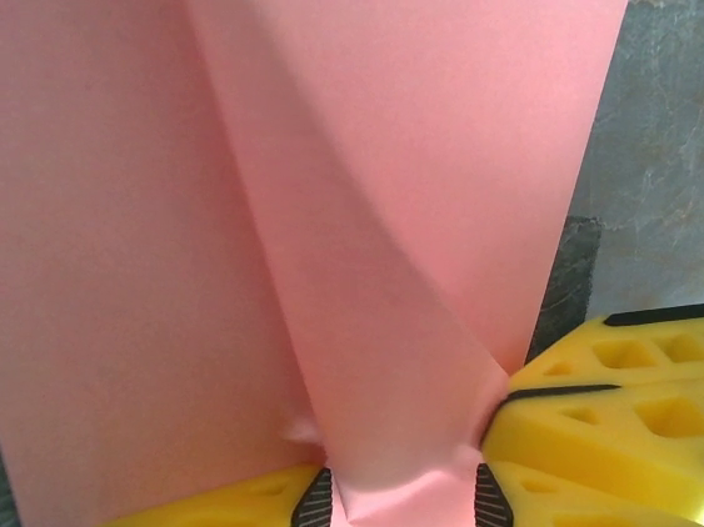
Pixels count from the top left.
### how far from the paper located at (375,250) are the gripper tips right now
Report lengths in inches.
1.8 inches.

